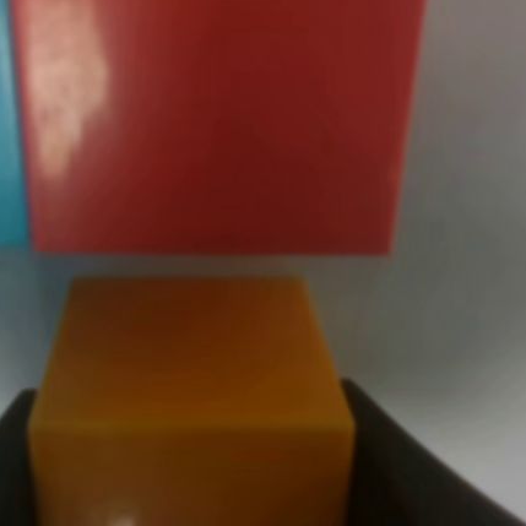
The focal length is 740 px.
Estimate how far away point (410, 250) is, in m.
0.12
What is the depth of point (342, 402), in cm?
9.6
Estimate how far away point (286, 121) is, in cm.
7.5
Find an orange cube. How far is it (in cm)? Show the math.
Pixel: (190, 408)
Edge pixels: (34, 402), (346, 402)
Apparent span = 346 - 34 = 312 px
True span ≈ 4.0 cm
Distance = focal length * true span / apparent span = 740 * 4.0 / 312 = 9.5 cm
